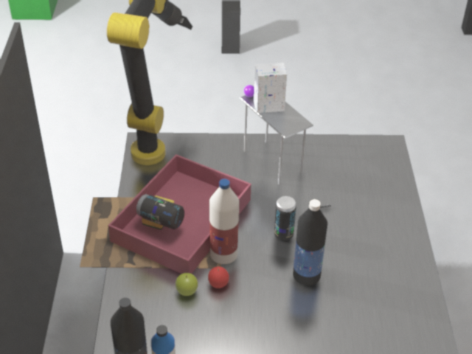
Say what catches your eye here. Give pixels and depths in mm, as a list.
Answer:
- box [270,87]: 2667 mm
- bottle [224,224]: 2414 mm

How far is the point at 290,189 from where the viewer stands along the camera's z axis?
279.6 centimetres

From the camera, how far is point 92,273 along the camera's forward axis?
3.394 metres

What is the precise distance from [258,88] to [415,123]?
68.91 inches

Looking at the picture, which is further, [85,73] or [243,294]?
[85,73]

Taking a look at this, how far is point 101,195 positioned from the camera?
375.1cm

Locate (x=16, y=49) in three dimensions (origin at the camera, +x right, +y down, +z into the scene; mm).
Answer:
(-729, -423, 2668)

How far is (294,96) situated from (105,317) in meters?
2.259

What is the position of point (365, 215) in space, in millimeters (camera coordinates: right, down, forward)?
(436, 131, 2708)

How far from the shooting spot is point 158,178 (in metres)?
2.737

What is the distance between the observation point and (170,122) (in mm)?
4159

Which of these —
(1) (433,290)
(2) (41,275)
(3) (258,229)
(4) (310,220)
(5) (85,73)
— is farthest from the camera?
(5) (85,73)

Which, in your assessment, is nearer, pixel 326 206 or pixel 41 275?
pixel 326 206

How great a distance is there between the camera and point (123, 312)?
2.029 m

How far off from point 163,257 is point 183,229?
0.168m

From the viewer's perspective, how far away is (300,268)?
2.440 m

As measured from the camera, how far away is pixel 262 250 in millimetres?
2584

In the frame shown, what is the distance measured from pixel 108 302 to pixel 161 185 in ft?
1.697
